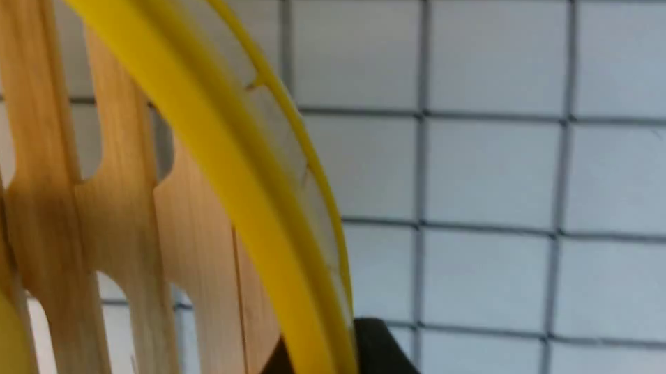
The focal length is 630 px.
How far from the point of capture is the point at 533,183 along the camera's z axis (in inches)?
8.88

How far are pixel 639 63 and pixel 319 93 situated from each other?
106mm

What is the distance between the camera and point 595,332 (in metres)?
0.23

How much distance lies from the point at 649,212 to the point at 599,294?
34 millimetres

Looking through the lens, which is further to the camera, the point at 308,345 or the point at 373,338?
the point at 373,338

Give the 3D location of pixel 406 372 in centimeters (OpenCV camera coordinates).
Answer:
(1.1, 2.7, 9.3)

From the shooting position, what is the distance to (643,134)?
0.718ft

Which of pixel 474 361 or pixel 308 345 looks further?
pixel 474 361

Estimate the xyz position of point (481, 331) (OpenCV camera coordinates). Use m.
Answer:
(0.056, 0.054, 0.238)

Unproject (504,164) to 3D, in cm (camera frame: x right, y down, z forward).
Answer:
(6.0, -0.8, 22.5)

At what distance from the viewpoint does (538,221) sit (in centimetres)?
22.8

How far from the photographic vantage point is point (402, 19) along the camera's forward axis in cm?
21.6

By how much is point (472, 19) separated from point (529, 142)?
4.7cm

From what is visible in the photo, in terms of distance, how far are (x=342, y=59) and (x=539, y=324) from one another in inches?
4.77

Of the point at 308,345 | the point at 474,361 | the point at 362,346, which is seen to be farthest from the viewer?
the point at 474,361

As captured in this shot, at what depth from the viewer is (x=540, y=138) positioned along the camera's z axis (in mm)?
222

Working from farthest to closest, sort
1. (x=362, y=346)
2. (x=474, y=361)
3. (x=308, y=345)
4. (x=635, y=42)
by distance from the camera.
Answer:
(x=474, y=361) → (x=635, y=42) → (x=362, y=346) → (x=308, y=345)

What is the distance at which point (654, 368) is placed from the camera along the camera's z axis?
0.24m

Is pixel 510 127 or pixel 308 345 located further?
pixel 510 127

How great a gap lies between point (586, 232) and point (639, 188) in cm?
2.3

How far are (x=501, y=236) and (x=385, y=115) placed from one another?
61 millimetres

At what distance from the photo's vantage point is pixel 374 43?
0.22m

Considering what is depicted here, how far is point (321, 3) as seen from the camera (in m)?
0.22
